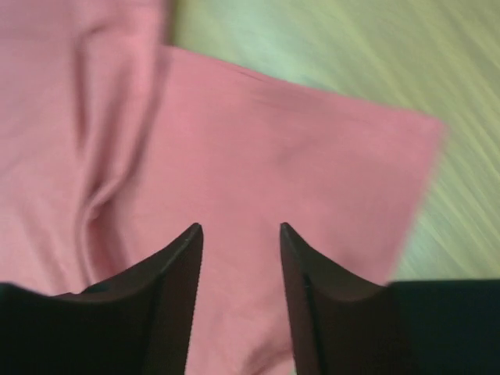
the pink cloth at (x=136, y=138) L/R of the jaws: Left.
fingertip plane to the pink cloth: 0.12 m.
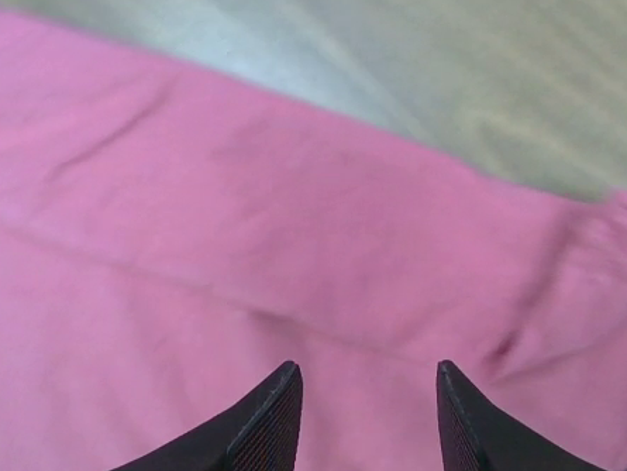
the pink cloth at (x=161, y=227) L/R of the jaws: Left.
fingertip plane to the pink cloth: 0.10 m.
